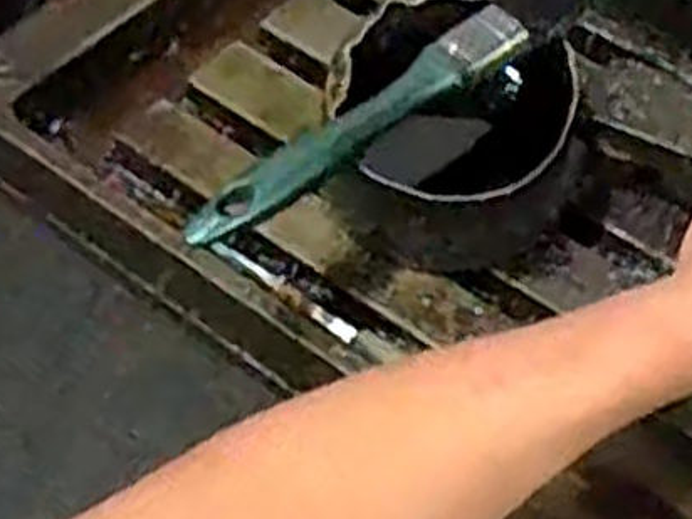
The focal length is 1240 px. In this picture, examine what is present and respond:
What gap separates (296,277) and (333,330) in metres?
0.034

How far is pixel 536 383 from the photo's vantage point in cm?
36.0

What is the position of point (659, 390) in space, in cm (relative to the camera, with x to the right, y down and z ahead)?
(9.8, 4.1, 38.1)

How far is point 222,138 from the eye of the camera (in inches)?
23.68

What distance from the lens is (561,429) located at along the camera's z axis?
359mm

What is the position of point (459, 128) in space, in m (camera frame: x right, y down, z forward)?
(0.054, -0.063, 0.591)

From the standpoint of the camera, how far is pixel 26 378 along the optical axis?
4.932 feet

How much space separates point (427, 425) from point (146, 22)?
0.364 meters

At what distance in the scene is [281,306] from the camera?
515 millimetres

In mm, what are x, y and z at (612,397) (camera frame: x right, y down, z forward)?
(80, 41, 367)

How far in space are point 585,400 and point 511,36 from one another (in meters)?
0.196

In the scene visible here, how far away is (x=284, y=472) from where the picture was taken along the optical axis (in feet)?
1.053

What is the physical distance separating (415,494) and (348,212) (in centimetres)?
21.8

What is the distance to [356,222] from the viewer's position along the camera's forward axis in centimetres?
53.3

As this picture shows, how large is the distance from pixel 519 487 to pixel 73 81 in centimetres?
34.6

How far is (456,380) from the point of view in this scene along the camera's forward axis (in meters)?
0.359

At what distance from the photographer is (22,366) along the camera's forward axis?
148.3 centimetres

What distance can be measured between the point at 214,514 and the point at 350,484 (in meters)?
0.036
